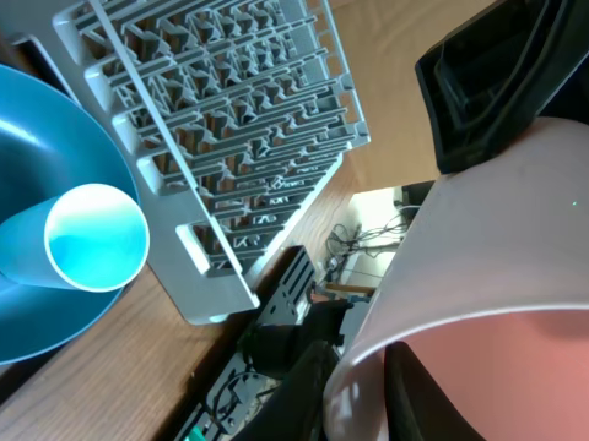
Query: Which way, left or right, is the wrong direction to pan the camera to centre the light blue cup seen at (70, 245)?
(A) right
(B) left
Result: (A)
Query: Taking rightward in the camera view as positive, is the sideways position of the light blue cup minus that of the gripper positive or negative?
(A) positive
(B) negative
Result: (B)
